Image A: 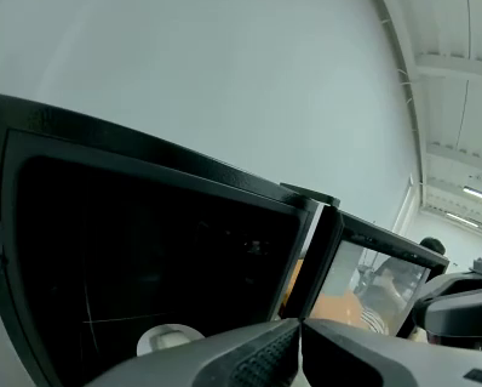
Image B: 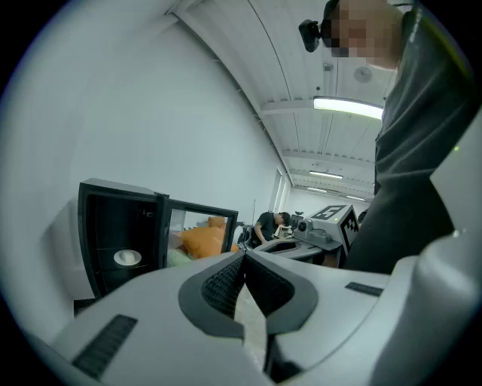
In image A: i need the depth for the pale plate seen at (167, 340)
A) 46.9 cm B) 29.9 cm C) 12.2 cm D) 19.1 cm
B
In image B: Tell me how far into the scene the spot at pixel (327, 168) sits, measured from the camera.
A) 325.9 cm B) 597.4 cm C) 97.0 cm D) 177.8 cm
A
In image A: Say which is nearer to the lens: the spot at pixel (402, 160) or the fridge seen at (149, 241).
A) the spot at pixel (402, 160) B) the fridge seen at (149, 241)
B
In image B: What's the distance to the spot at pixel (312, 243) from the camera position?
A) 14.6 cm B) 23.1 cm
A
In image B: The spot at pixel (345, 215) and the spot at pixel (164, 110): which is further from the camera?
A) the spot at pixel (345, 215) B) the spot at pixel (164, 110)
B
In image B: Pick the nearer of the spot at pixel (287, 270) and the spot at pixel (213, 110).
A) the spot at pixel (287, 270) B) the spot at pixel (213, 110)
A
